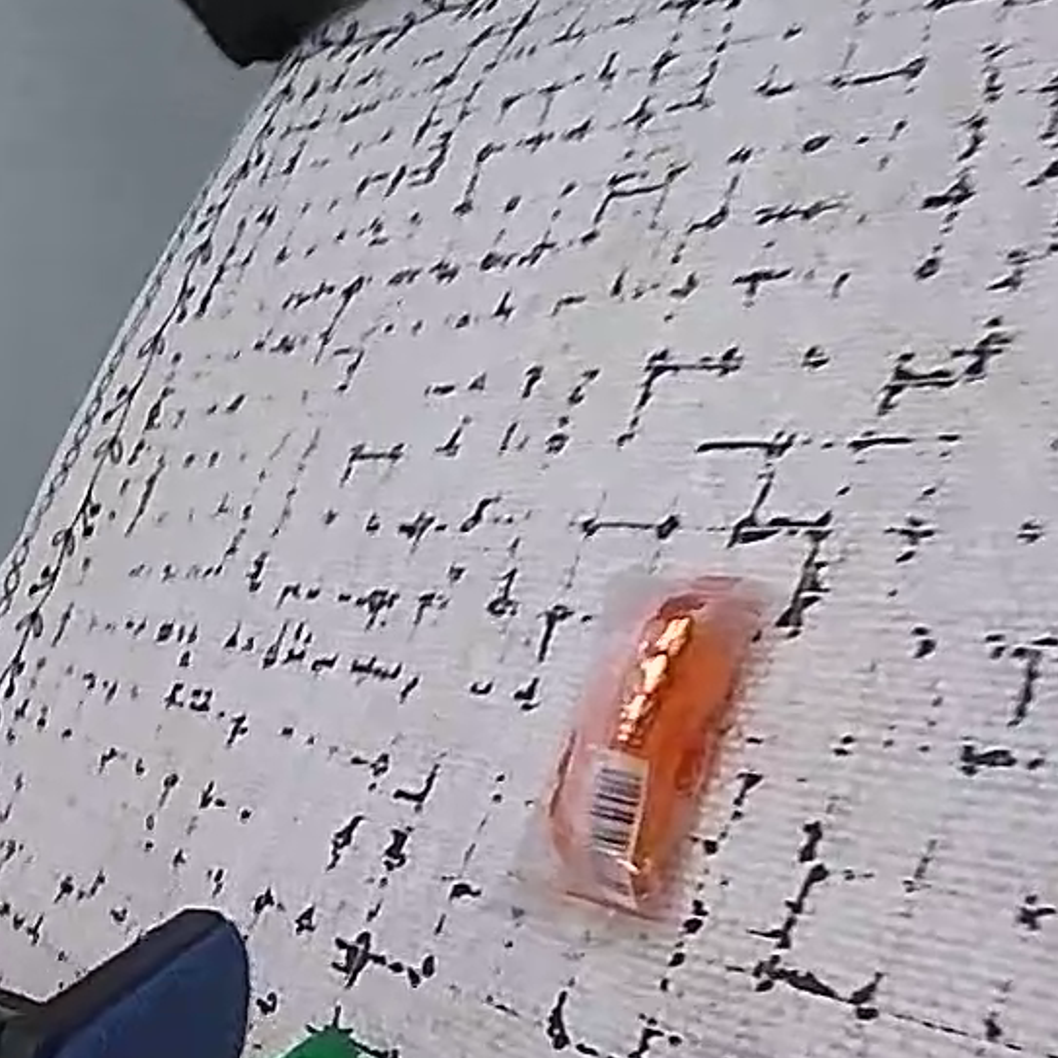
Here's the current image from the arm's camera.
Please work out how wide the orange packet located at (655, 741) is.
Answer: 2.4 centimetres
What length does the orange packet located at (655, 741) have?
Answer: 5.9 centimetres
